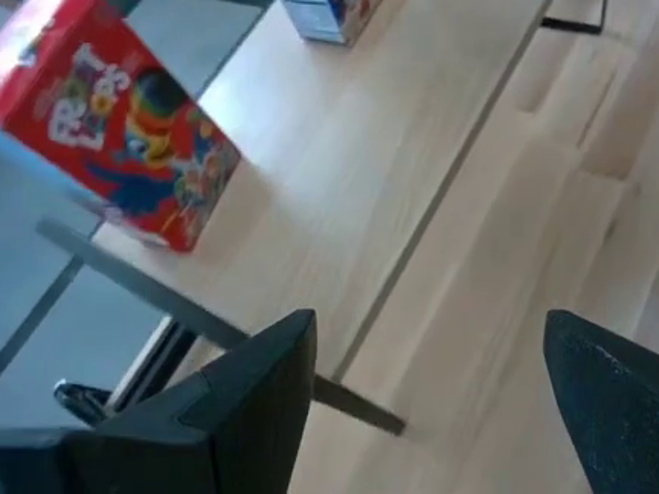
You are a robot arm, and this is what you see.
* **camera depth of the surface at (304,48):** 34.4 cm.
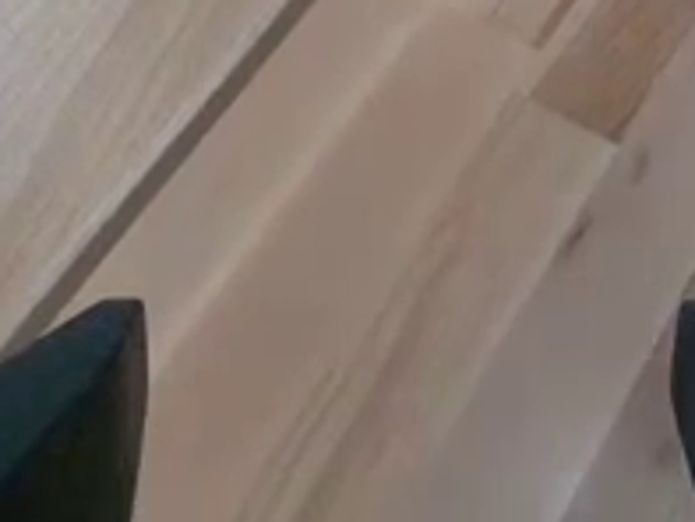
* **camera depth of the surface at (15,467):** 7.3 cm.
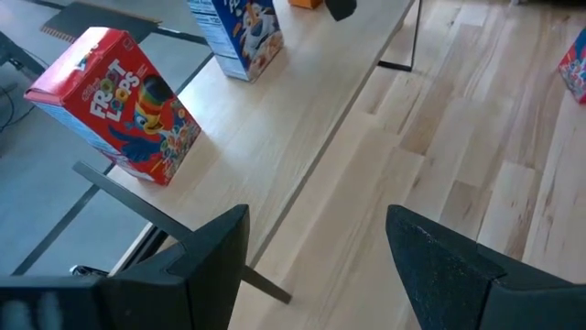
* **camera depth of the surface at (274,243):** 38.9 cm.
